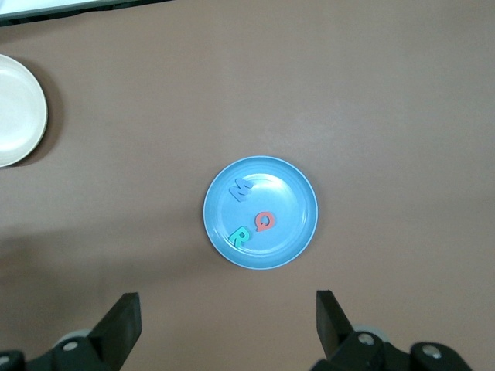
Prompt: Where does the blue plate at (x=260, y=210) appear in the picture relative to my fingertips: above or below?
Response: above

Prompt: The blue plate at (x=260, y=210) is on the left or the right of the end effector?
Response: right

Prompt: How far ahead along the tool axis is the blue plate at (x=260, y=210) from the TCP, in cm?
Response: 37.1 cm

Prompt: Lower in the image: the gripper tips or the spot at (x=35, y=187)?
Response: the gripper tips

